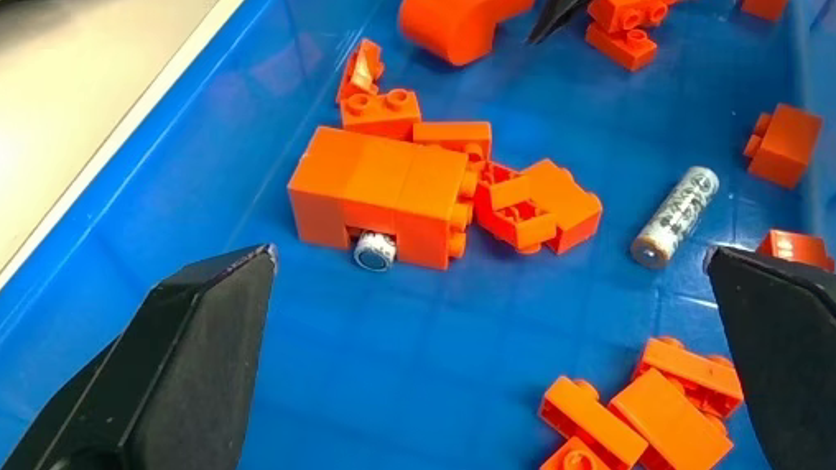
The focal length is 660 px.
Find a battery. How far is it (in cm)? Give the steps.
Location: (675, 221)
Endpoints: (661, 206), (693, 230)
Apparent size = √((693 - 661)² + (230 - 206)²) = 40 px
Physical size ≈ 1.4 cm
Distance = focal length · physical size / apparent size = 660 · 1.4 / 40 = 23.1 cm
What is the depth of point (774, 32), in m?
0.31
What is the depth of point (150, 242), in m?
0.19
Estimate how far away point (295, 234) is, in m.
0.23
